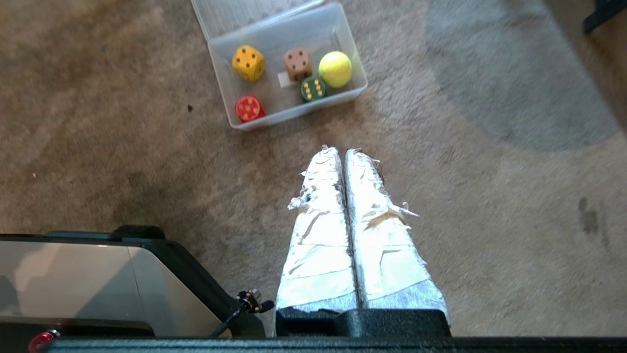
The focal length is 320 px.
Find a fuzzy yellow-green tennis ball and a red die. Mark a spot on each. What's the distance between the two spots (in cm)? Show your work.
Fuzzy yellow-green tennis ball: pixel (334, 70), depth ≈ 60.9 cm
Red die: pixel (249, 108), depth ≈ 60.7 cm
Offset in the image plane ≈ 18.1 cm
Depth offset = 60.9 - 60.7 = 0.2 cm
Total distance = √(offset in the image plane² + depth offset²) = √(18.1² + 0.2²) = 18.1 cm
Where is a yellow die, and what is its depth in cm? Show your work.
Pixel: (249, 62)
Opposite edges: (234, 53), (262, 72)
Size in the image = √((262 - 234)² + (72 - 53)²) = 34 px
Physical size ≈ 6.5 cm
Distance = focal length × physical size / size in the image = 320 × 6.5 / 34 = 61.2 cm
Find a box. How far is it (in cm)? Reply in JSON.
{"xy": [279, 25], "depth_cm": 62.8}
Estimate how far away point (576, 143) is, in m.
0.653
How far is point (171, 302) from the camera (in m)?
0.388
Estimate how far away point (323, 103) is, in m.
0.604
